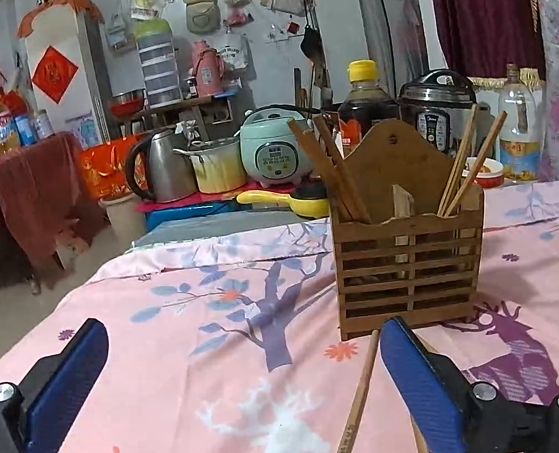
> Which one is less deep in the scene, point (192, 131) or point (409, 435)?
point (409, 435)
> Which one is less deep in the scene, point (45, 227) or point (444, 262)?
point (444, 262)
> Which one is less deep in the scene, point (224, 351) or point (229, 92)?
point (224, 351)
